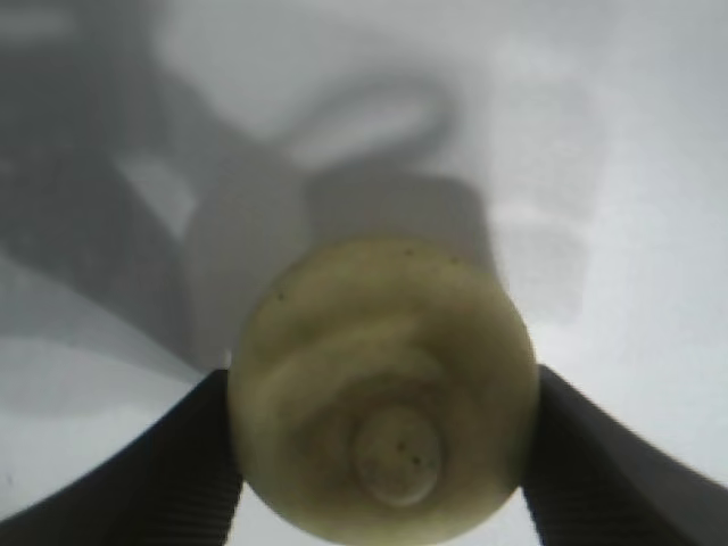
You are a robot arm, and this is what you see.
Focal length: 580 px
Question: Estimate the distance from the camera to the egg yolk pastry near (x=381, y=386). Spell it out.
Answer: Ninety-three millimetres

Question: At what distance from the camera does the point at (x=573, y=245) appear? Spell it out.
Answer: One hundred thirty-seven millimetres

Question: Could you tell me how far apart the point at (x=712, y=231) and the point at (x=598, y=99) really are? Spell it out.
Answer: Forty-four millimetres

Question: What's the z-distance of the point at (x=456, y=421) from the camera? Spell it out.
Answer: Ninety-three millimetres

Question: Which one is less deep in the scene, the point at (x=598, y=99) or the point at (x=371, y=412)?
Answer: The point at (x=371, y=412)

Question: What's the depth of the point at (x=420, y=85) in this frame? Spell it out.
Answer: One hundred twenty-three millimetres

